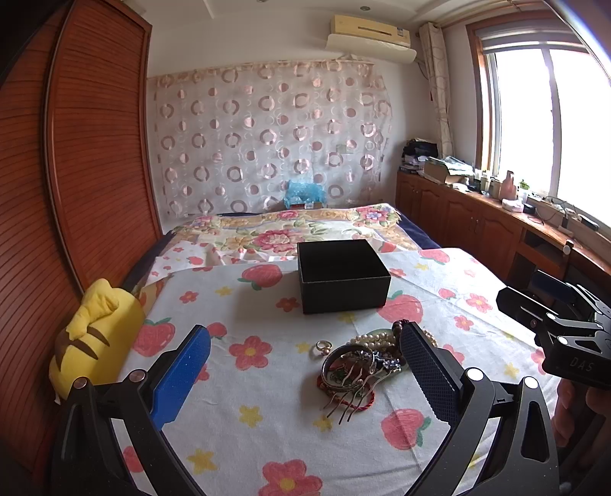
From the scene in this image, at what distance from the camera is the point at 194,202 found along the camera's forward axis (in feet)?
6.802

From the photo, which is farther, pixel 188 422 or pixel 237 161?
pixel 237 161

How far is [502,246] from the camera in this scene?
1.065 meters

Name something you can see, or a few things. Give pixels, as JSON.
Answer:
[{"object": "open black square box", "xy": [343, 276]}, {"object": "tall wood-framed window", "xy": [550, 126]}]

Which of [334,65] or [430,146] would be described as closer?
[334,65]

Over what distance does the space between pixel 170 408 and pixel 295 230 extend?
1.306 meters

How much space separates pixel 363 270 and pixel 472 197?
142.7 centimetres

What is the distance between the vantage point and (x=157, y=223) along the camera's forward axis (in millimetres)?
1203

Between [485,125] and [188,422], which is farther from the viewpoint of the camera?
[485,125]

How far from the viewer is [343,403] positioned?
211 millimetres

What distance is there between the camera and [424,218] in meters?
1.896

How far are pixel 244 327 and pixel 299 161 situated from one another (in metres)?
2.044

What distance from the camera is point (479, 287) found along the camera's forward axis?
371 mm

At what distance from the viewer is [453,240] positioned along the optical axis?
1.542 m

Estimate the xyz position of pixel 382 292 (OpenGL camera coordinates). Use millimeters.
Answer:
(114, -48, -330)

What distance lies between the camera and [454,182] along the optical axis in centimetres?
153.9

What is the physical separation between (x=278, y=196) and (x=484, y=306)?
208.5 cm

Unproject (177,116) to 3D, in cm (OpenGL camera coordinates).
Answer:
(-118.1, 132.5, -164.4)
